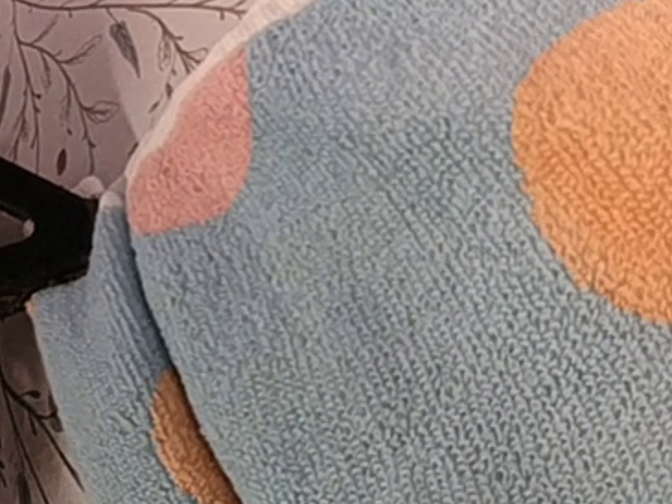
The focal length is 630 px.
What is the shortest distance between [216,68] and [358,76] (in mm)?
31

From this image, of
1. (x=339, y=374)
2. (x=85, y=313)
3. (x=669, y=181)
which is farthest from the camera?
(x=85, y=313)

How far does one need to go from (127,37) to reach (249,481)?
0.433 ft

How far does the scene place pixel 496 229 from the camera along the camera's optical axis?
82 millimetres

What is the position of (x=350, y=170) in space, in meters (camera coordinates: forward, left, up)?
(0.095, -0.002, 0.012)

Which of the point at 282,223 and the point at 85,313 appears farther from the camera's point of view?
the point at 85,313

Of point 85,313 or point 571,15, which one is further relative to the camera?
point 85,313

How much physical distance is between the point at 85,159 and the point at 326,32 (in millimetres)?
96

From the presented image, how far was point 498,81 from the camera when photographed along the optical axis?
0.275 feet

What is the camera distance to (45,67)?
19.4 centimetres

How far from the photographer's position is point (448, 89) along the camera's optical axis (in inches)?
3.46

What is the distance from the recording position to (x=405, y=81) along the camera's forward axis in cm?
9.1

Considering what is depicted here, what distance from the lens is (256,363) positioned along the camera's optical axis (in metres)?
0.096

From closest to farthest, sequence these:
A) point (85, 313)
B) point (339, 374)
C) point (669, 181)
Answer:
point (669, 181)
point (339, 374)
point (85, 313)

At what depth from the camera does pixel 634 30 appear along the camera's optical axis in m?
0.075

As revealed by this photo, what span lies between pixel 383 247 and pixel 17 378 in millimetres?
131

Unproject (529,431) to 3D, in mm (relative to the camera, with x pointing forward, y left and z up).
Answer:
(73, -24, -22)

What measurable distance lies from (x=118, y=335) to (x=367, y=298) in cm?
5.4

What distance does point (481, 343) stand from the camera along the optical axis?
0.080 metres

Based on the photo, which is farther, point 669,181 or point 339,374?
point 339,374

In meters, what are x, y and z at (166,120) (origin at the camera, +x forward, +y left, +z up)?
(0.121, 0.033, 0.027)

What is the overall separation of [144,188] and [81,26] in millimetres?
100

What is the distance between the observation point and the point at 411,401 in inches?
3.26
